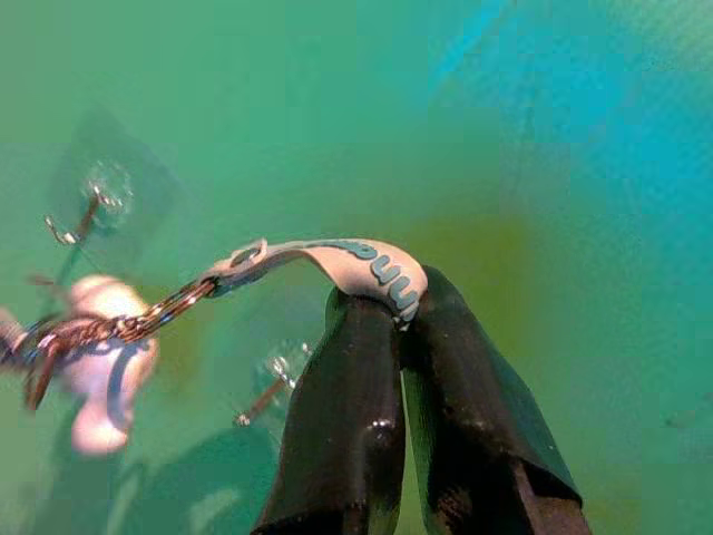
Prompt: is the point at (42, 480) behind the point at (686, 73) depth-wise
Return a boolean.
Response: True

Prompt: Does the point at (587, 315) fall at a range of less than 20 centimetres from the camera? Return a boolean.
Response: True

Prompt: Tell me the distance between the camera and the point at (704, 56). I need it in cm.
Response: 10.6

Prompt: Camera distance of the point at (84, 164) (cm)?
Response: 17.1

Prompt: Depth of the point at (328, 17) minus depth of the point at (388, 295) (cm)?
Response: 5.1

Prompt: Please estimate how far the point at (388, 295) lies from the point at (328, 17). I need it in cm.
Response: 9.3

